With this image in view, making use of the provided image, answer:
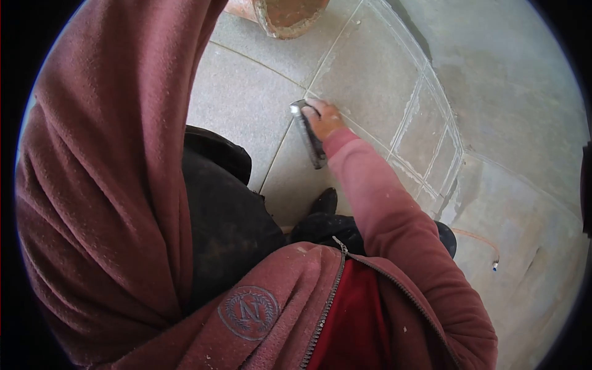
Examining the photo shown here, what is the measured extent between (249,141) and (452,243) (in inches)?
19.26

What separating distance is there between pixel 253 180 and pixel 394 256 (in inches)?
13.75

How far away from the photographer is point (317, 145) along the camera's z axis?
0.415 m

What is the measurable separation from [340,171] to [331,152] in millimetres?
46

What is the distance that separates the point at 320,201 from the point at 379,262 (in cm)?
38.5

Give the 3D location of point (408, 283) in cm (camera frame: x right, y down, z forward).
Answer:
(9.5, 8.7, 14.1)

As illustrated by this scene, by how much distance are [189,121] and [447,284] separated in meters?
0.494

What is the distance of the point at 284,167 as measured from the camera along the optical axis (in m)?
0.468

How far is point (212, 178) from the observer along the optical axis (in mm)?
122

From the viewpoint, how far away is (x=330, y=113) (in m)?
0.346

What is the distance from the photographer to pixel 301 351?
0.090 metres

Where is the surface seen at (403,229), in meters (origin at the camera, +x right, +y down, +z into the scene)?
(0.139, 0.057, 0.239)

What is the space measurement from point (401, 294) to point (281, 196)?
40.7 cm

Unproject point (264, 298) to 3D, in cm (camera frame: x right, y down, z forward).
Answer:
(-2.4, 6.5, 9.7)

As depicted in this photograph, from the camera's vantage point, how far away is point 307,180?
0.516m

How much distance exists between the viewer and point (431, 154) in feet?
2.690

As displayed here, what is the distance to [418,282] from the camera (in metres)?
0.168

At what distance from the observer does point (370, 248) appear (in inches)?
10.77
